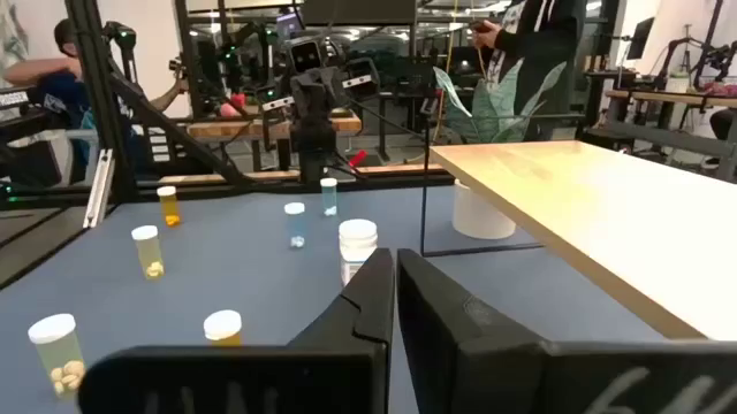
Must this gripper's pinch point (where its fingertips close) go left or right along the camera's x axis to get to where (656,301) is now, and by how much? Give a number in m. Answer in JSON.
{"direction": "right", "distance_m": 0.112}

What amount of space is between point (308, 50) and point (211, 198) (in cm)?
35.2

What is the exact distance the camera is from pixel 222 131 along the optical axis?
5.597 ft

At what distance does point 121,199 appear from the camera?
708 mm

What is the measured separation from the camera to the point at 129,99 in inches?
26.19

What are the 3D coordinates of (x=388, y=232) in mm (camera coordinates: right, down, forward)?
(34, 43, 570)

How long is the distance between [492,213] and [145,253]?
45.0 centimetres

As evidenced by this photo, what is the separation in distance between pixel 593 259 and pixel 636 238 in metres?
0.045

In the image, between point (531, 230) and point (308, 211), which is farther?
point (308, 211)

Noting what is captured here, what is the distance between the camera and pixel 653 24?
3246 mm

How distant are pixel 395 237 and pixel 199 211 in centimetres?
36.5

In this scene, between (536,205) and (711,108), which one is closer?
(536,205)

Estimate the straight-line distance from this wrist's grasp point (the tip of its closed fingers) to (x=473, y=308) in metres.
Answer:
0.041

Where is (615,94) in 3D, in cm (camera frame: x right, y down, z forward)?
(214.8, -94.6, 318.5)

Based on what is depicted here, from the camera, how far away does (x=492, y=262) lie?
0.483m

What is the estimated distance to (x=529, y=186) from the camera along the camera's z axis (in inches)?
11.91

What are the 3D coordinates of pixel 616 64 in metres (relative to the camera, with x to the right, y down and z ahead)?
(2.373, -1.324, 3.500)

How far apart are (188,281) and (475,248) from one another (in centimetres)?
37.3

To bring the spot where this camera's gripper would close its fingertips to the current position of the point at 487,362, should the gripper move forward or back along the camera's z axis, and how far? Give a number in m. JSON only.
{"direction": "back", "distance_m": 0.058}

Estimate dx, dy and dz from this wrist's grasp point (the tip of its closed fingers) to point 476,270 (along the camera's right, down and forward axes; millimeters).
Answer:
(126, 64, 356)

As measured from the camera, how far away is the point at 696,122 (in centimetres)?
297.0

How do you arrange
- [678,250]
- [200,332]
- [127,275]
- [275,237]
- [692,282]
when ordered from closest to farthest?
[692,282] → [678,250] → [200,332] → [127,275] → [275,237]

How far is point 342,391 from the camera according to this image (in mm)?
34

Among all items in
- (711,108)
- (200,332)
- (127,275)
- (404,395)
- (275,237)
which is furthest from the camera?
(711,108)

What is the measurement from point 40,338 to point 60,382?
1.68 inches

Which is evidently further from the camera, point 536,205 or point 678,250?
point 536,205

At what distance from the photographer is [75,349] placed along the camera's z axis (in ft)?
0.952
